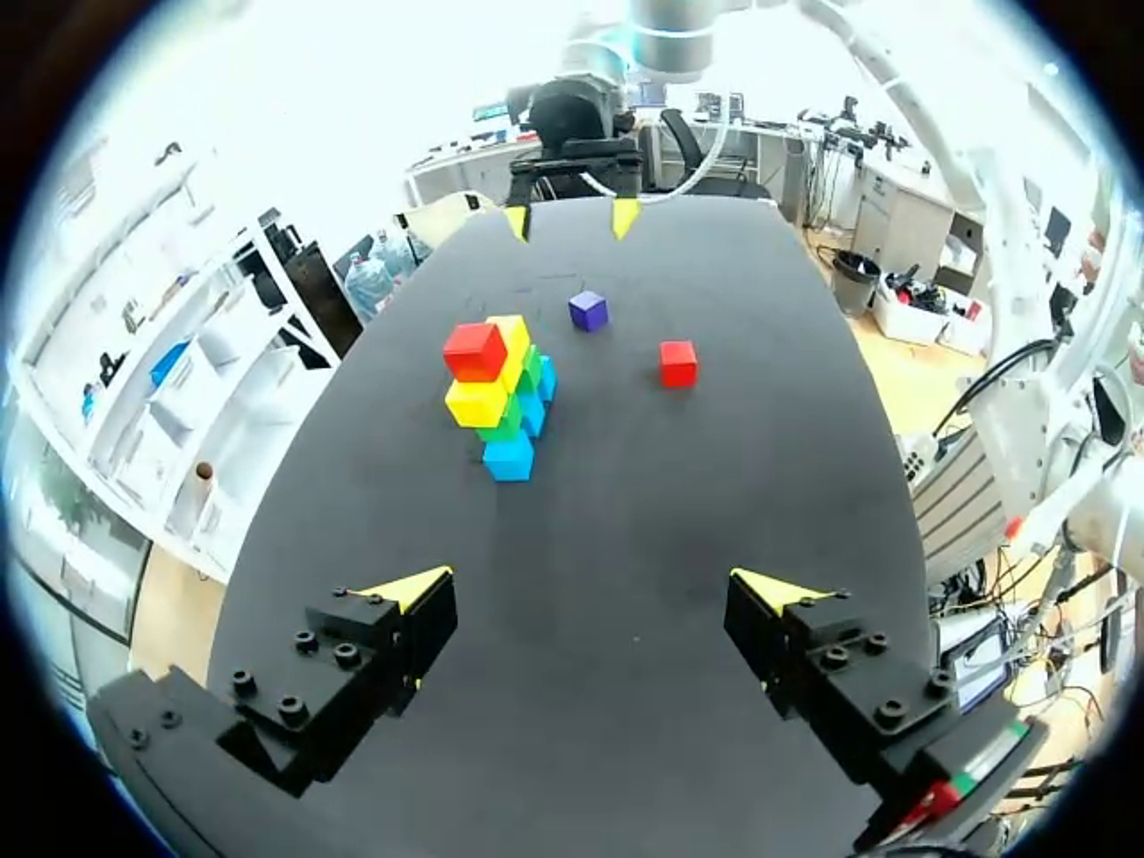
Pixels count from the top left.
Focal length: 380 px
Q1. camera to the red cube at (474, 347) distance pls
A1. 228 mm

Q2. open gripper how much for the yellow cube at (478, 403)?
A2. 42 mm

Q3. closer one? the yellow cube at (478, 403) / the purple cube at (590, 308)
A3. The yellow cube

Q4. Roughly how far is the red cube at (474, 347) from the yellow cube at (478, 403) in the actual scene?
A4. 37 mm

